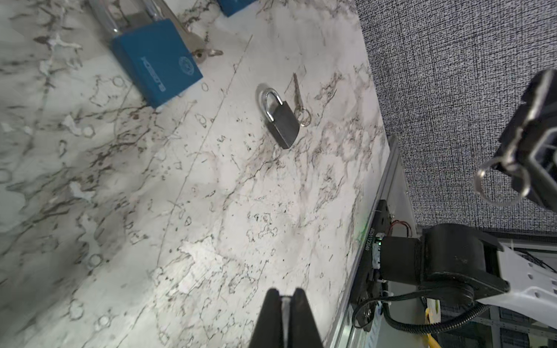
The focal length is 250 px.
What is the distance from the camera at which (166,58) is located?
0.440 feet

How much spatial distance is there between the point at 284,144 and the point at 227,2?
113 mm

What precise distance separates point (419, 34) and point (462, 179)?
32.8 cm

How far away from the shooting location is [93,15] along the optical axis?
0.395 ft

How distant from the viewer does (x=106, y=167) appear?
0.403 ft

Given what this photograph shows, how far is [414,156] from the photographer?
23.58 inches

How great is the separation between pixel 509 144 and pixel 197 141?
16.1cm

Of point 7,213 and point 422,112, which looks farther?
point 422,112

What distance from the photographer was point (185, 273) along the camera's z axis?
15.3 cm

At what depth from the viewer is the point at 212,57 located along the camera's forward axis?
17.5cm

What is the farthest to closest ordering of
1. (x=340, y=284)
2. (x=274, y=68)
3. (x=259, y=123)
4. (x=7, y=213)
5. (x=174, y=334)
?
(x=340, y=284)
(x=274, y=68)
(x=259, y=123)
(x=174, y=334)
(x=7, y=213)

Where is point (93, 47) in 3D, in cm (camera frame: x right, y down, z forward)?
(-9.0, -5.8, 12.0)

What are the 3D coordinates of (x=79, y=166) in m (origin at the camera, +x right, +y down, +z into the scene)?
(-0.090, -0.004, 0.114)

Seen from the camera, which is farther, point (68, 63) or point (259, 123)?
point (259, 123)

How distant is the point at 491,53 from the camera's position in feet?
1.42

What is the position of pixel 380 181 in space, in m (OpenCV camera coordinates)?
(0.194, 0.012, 0.470)

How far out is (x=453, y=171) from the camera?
0.58 m

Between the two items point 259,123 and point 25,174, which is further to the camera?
point 259,123

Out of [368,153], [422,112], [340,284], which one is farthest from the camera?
[422,112]

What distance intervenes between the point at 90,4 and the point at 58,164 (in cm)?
7.4

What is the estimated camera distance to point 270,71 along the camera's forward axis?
228 mm

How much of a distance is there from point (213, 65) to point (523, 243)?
0.75m

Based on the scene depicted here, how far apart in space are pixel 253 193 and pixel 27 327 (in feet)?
0.44
